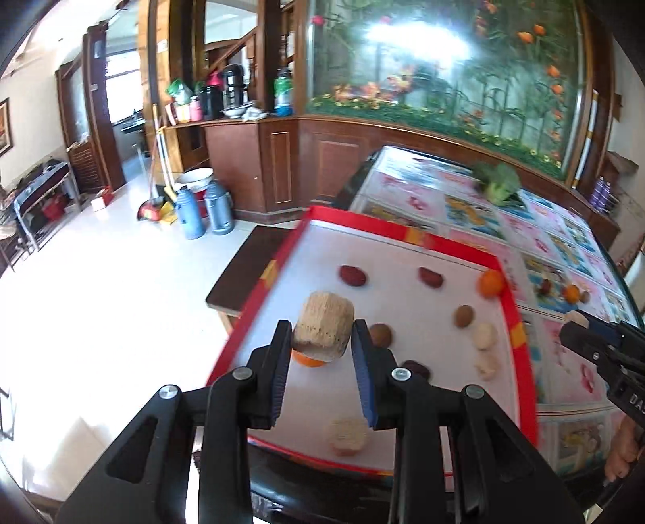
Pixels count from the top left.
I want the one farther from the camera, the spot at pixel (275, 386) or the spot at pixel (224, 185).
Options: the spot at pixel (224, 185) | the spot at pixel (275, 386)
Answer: the spot at pixel (224, 185)
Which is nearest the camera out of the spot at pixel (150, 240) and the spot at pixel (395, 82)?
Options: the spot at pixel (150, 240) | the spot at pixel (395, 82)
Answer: the spot at pixel (395, 82)
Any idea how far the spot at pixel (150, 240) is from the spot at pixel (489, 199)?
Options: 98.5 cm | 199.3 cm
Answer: 199.3 cm
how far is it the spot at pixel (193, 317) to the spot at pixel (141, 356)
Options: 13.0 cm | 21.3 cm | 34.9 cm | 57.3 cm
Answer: 34.9 cm
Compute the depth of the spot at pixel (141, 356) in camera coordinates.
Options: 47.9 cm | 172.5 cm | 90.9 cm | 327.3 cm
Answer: 90.9 cm
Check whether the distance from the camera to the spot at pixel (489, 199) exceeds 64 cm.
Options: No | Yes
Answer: No
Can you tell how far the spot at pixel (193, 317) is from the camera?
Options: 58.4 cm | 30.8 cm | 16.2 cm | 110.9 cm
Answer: 110.9 cm
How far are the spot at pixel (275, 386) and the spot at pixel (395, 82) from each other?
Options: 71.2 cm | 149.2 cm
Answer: 149.2 cm
